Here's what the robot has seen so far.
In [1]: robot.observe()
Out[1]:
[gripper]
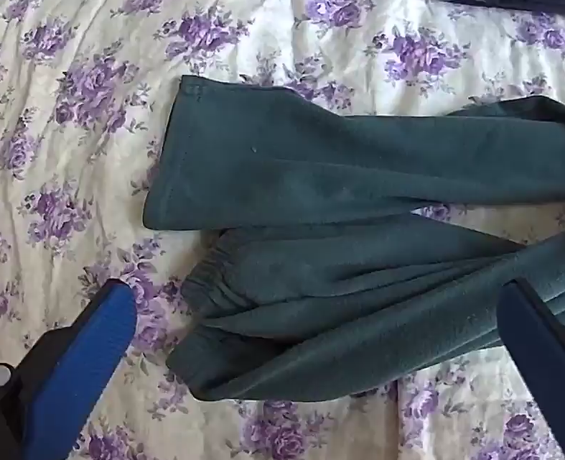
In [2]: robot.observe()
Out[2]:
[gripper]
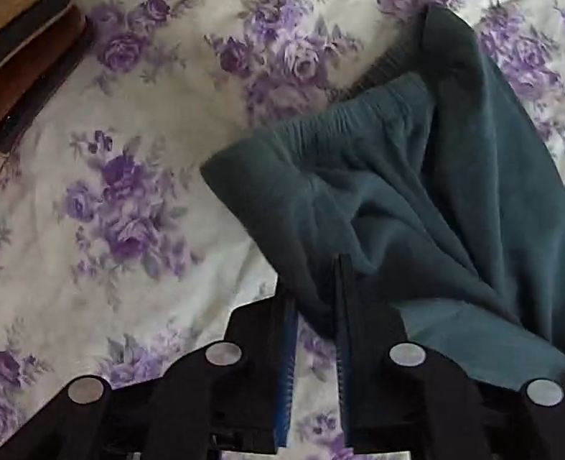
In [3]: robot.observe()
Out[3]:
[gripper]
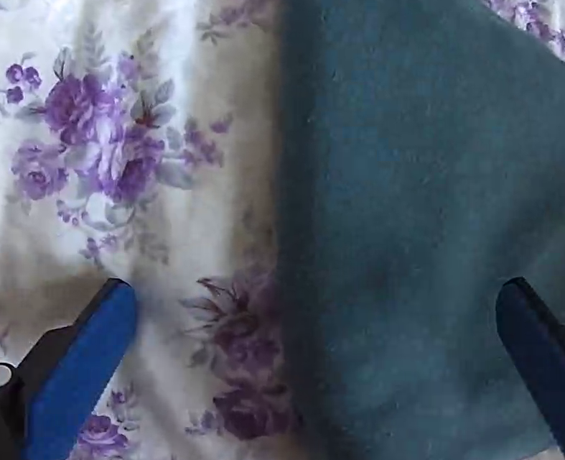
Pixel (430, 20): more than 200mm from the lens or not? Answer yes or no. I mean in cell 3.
no
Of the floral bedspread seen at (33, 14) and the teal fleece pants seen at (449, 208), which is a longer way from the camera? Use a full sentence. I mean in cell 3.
Between the floral bedspread seen at (33, 14) and the teal fleece pants seen at (449, 208), the object deeper in the scene is the teal fleece pants.
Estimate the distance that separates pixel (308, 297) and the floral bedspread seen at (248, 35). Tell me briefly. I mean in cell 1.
Straight-line distance, pixel (308, 297) to the floral bedspread seen at (248, 35): 183mm.
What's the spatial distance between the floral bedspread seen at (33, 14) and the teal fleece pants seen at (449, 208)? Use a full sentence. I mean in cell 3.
Measured in 3D, the distance from the floral bedspread seen at (33, 14) to the teal fleece pants seen at (449, 208) is 132mm.
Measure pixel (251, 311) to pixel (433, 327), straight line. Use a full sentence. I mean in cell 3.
The 3D distance between pixel (251, 311) and pixel (433, 327) comes to 52mm.
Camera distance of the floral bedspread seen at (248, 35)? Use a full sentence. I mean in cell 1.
The range from the camera to the floral bedspread seen at (248, 35) is 278mm.
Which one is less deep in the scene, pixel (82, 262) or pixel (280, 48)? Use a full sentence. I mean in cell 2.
Between pixel (82, 262) and pixel (280, 48), the one closer to the camera is pixel (82, 262).
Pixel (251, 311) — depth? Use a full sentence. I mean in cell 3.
The camera sees pixel (251, 311) at a depth of 120mm.
